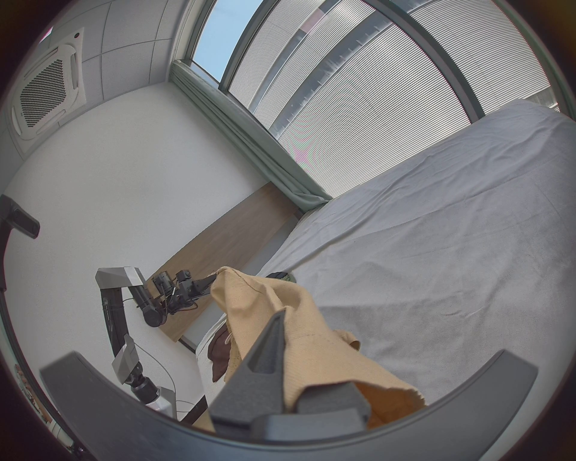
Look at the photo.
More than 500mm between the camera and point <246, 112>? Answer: Yep
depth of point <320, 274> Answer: 539mm
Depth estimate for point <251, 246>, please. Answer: 1174mm
